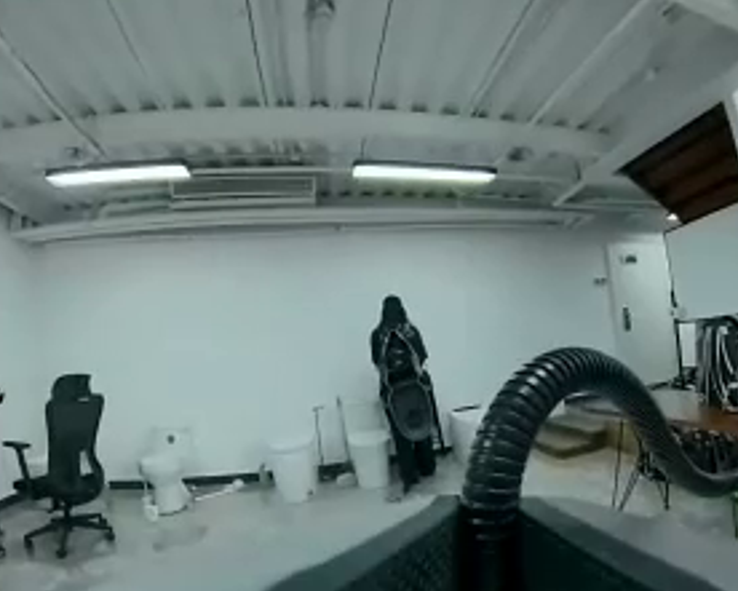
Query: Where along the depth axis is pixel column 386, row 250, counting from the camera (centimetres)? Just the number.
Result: 423.4
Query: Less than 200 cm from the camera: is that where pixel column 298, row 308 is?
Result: no
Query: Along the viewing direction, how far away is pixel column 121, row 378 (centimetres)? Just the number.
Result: 376.0
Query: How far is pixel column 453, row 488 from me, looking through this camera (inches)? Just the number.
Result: 116.5
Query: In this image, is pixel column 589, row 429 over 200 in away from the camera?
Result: no
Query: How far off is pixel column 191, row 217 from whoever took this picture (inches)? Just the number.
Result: 146.9
